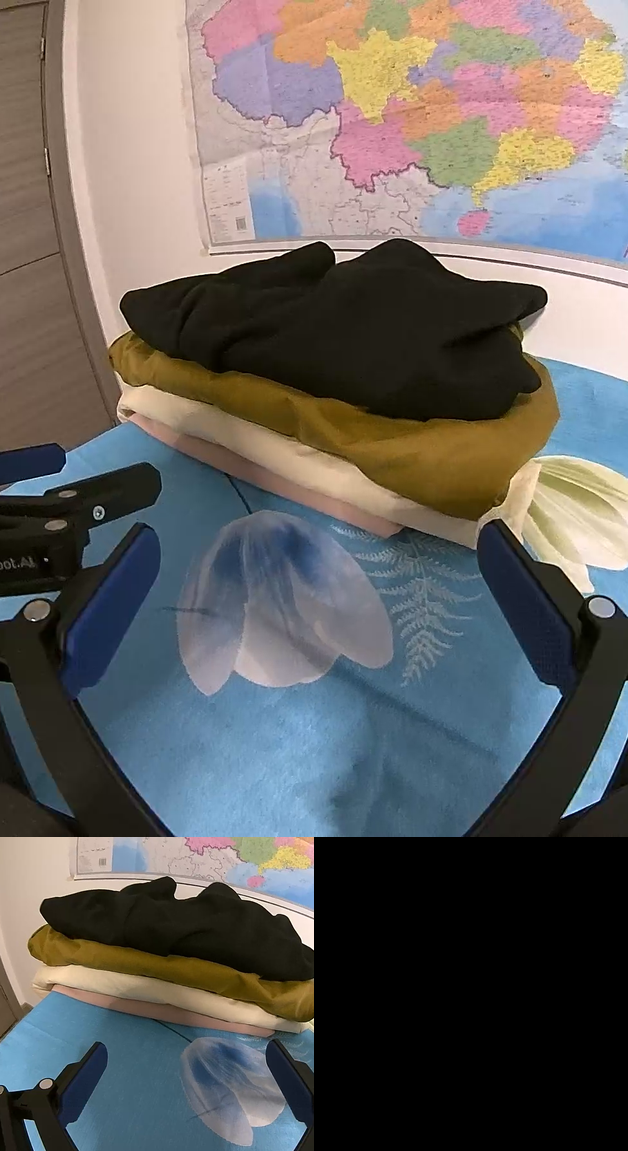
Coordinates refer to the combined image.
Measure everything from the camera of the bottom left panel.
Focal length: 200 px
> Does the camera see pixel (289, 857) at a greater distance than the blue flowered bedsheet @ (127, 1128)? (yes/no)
Yes.
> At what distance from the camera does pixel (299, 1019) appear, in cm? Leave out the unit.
20.7
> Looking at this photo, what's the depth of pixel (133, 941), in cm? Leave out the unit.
22.0
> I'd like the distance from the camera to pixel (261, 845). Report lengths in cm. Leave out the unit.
27.6
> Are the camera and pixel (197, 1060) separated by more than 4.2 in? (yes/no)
Yes.
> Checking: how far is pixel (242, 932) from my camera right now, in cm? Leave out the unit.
19.4
